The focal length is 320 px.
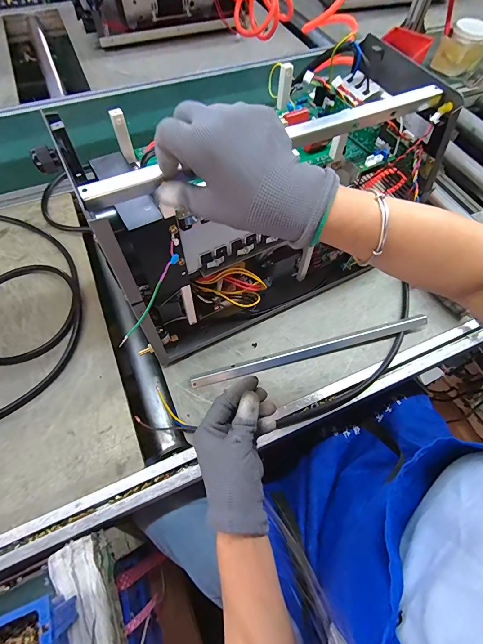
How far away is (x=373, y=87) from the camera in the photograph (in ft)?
1.403

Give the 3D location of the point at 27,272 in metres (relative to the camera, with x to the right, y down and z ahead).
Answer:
(-0.395, -0.091, 0.586)

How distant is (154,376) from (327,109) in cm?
46.4

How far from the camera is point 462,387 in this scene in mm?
855

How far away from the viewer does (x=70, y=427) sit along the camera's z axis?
467 mm

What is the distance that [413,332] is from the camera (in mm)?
548

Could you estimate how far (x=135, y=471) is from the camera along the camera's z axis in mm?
442

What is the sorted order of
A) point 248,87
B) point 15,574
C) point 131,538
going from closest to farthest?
point 15,574 < point 131,538 < point 248,87

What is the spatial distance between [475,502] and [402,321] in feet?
1.186

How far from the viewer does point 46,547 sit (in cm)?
39.1

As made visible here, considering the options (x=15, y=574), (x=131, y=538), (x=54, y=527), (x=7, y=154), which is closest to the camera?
(x=15, y=574)

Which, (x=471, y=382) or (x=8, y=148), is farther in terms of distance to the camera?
(x=471, y=382)

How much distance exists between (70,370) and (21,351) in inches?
3.60

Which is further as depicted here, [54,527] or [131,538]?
[131,538]

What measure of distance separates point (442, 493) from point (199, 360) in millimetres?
359

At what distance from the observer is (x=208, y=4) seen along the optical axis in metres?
1.006

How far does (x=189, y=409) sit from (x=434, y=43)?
1224mm

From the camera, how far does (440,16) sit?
108.1 centimetres

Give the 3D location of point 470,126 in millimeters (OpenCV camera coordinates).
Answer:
(636, -542, 881)

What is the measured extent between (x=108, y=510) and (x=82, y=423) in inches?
4.94

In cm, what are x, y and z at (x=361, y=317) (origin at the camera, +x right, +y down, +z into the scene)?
(21.2, -0.8, 56.1)

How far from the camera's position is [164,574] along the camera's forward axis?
2.098ft

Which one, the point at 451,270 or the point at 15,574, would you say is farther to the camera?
the point at 15,574
